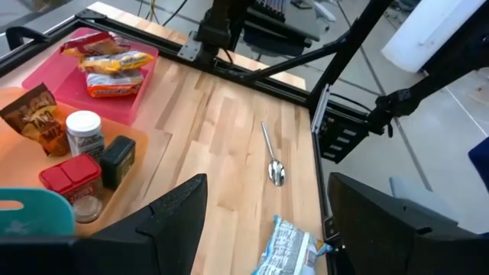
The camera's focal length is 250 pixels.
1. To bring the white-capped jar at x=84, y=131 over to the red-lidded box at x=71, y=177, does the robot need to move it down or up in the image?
Down.
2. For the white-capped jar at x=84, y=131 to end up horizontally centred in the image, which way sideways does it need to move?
Right.
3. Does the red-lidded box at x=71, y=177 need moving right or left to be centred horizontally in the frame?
Right.
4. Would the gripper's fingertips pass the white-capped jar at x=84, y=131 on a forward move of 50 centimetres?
Yes.
